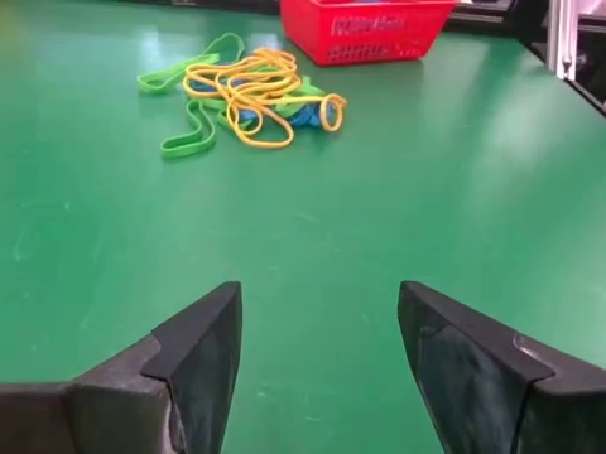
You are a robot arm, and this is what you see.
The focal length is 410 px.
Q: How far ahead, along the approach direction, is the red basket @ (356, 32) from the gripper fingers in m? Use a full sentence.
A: Along where the gripper points, the separation between its tips and the red basket @ (356, 32) is 0.311 m.
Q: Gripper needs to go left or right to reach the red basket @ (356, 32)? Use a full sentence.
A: For alignment with the red basket @ (356, 32), the direction of travel is right.
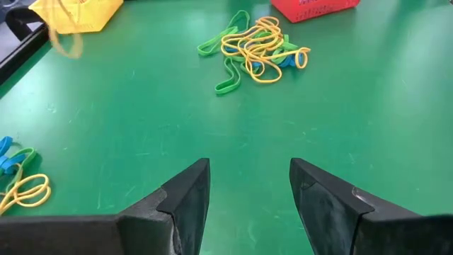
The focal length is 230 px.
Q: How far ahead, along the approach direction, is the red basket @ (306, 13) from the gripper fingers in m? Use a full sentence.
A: Along where the gripper points, the separation between its tips and the red basket @ (306, 13) is 0.315 m.
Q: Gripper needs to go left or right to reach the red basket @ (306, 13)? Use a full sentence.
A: For alignment with the red basket @ (306, 13), the direction of travel is right.
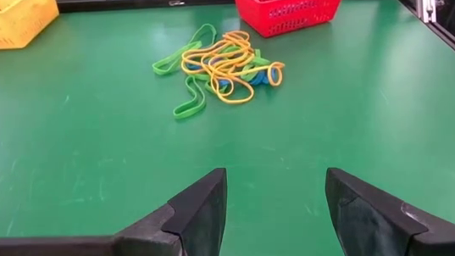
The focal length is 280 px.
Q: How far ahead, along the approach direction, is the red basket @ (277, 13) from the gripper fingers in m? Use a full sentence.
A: Along where the gripper points, the separation between its tips and the red basket @ (277, 13) is 0.315 m.
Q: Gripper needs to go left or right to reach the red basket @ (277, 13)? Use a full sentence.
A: For alignment with the red basket @ (277, 13), the direction of travel is right.
